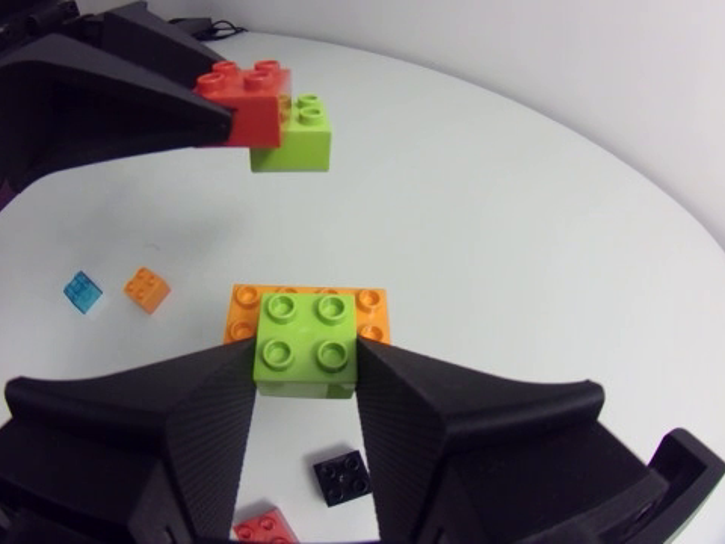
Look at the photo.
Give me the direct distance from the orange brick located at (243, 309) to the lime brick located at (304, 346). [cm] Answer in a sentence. A string stretched from the orange brick located at (243, 309) to the lime brick located at (304, 346) would measure 3.3 centimetres.
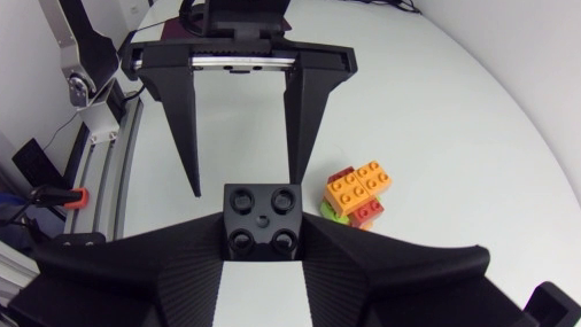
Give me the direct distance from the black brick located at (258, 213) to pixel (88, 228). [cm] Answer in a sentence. A string stretched from the black brick located at (258, 213) to pixel (88, 228) would measure 27.3 centimetres.
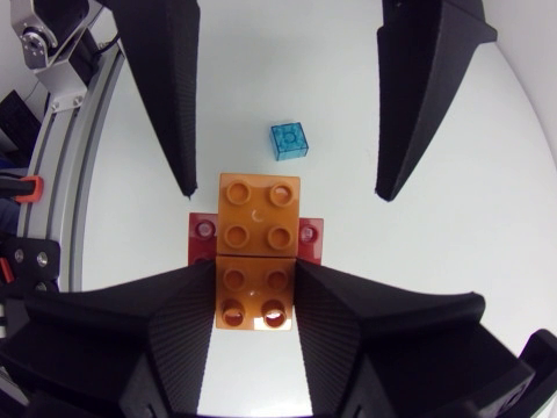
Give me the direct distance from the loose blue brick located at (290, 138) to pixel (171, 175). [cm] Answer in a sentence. A string stretched from the loose blue brick located at (290, 138) to pixel (171, 175) would measure 12.7 centimetres.
